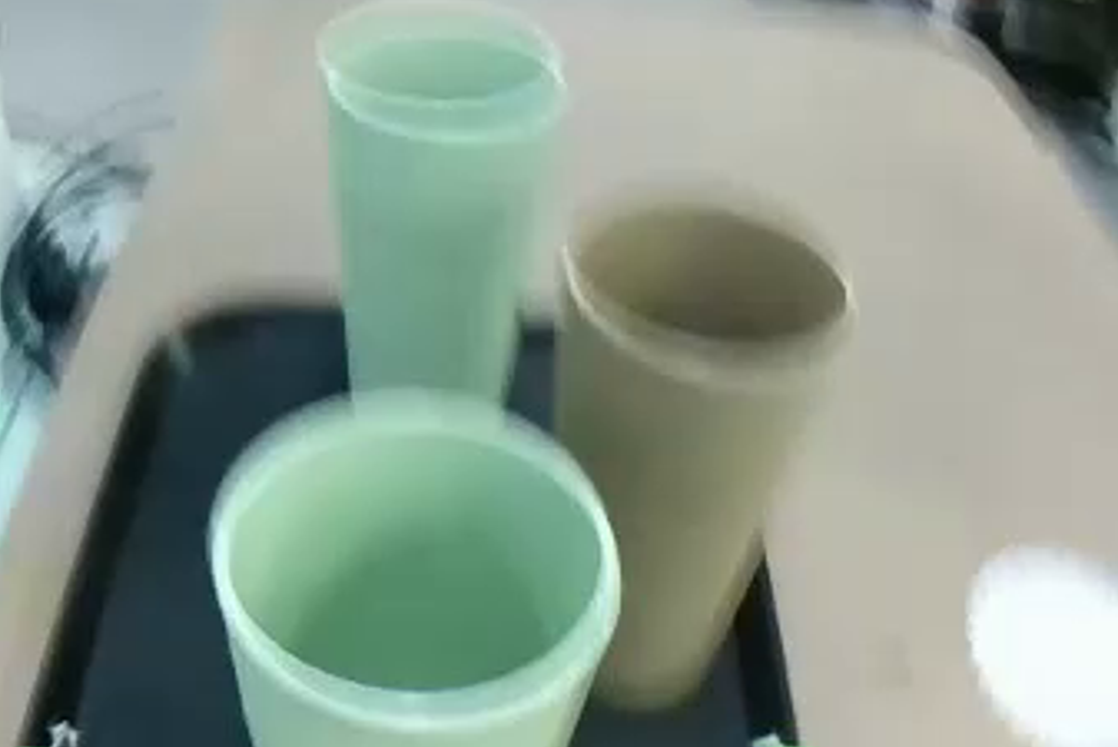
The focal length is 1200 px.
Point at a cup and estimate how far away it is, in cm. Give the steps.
Position in the image: (466, 167)
Edge pixels: (336, 200), (535, 200)
Size in pixels = 535 - 336 = 199 px
Real size ≈ 7.2 cm
Distance = focal length × real size / size in pixels = 1200 × 7.2 / 199 = 43.4 cm
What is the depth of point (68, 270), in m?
0.779
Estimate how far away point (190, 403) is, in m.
0.527
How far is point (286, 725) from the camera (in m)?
0.242
